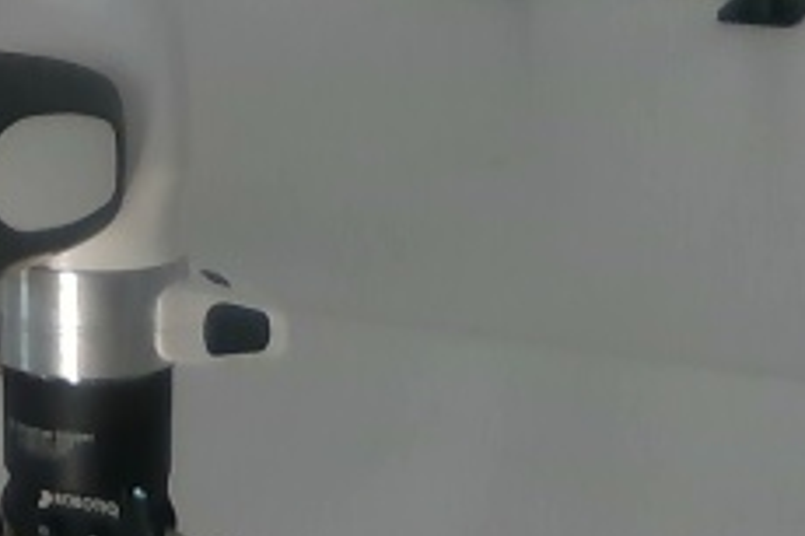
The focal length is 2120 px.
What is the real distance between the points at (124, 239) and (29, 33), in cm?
10.1
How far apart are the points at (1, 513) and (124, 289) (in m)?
0.146
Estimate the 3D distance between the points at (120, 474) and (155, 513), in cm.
2.8
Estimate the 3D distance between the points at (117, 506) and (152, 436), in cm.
3.7
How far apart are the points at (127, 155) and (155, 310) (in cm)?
7.0
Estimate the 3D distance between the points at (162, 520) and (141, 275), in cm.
12.0
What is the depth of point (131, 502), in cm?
95.0
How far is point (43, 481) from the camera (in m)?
0.931
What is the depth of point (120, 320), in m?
0.906
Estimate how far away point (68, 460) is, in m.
0.926
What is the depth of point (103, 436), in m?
0.926
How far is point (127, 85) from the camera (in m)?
0.876
